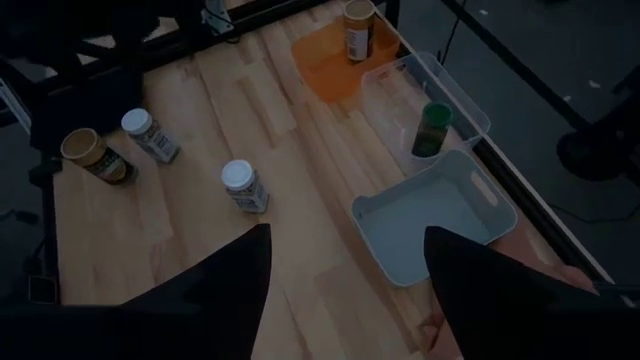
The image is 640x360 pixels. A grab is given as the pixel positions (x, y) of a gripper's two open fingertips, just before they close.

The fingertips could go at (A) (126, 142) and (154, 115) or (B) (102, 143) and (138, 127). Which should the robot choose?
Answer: A

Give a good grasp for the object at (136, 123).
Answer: [[128, 143], [161, 118]]

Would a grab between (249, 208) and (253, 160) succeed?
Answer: Yes

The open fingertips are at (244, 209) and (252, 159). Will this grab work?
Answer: Yes

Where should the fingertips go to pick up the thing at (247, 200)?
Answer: [[228, 210], [246, 158]]

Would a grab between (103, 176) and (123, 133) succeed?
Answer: No

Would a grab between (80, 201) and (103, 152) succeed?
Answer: No

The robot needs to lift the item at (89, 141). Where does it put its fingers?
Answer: [[73, 171], [111, 137]]

